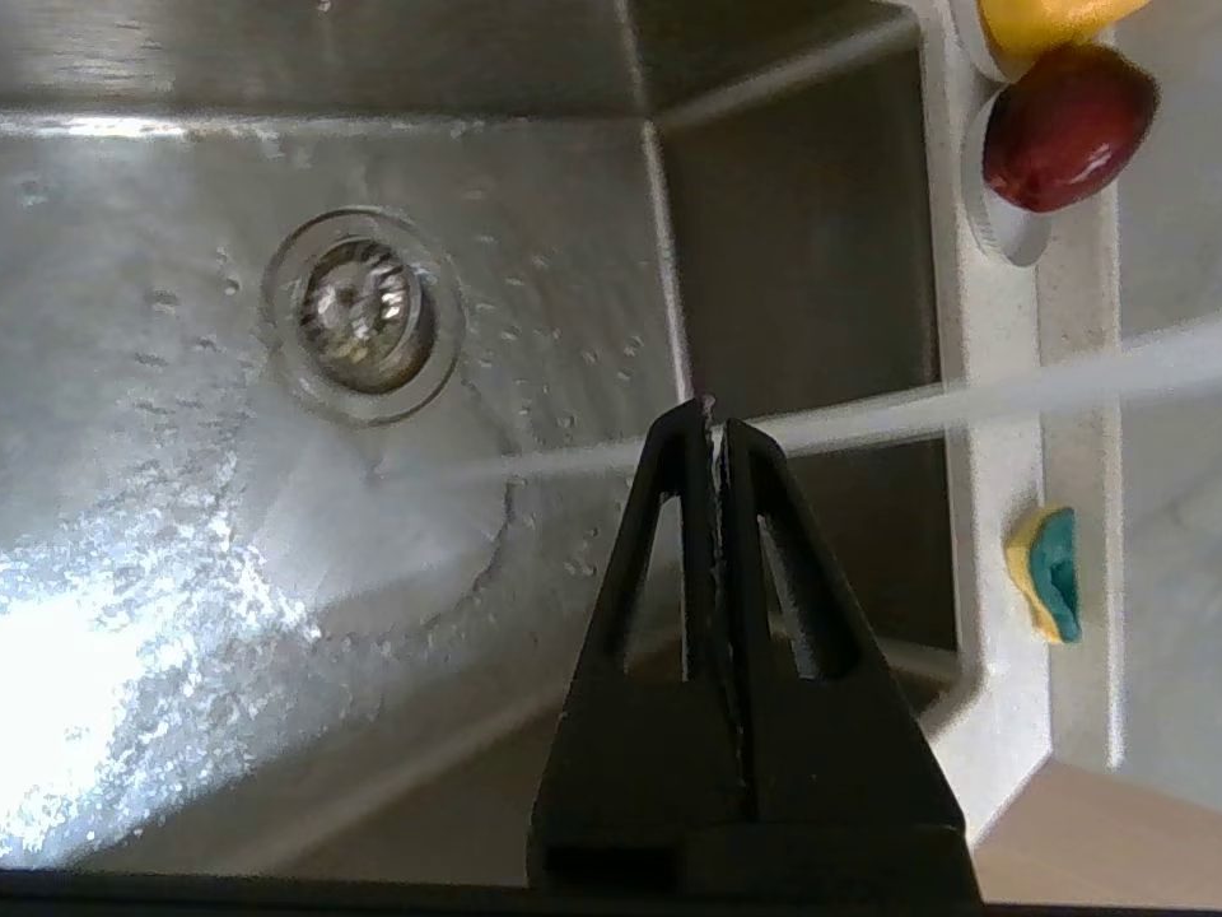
How much does the sponge measure along its longest side?
9.2 cm
distance from camera to the basin?
35.5 cm
